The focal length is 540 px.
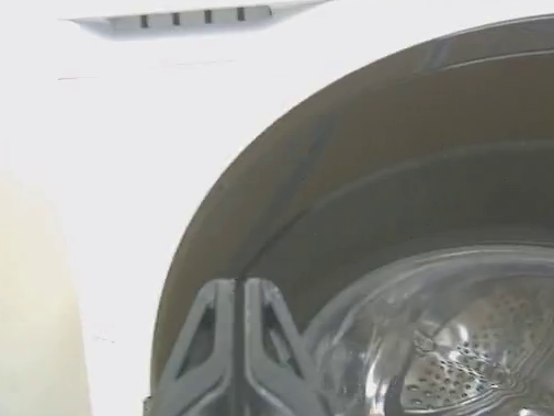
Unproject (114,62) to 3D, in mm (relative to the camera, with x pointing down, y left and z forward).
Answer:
(-100, 113, 375)

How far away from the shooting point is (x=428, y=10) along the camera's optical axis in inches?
14.15

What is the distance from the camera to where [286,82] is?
0.368 meters

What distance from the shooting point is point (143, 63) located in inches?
14.73

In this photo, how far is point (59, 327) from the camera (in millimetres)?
987

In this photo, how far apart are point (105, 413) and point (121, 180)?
18.3cm

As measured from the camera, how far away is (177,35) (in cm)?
37.1

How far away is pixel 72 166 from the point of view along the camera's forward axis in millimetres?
384

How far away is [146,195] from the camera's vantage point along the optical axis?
0.383 m

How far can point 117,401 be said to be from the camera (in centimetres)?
39.9

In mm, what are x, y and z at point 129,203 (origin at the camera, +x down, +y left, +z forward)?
(-3, 107, 385)

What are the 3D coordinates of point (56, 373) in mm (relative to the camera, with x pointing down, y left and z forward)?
(324, 432, 999)

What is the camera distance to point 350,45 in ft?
1.193
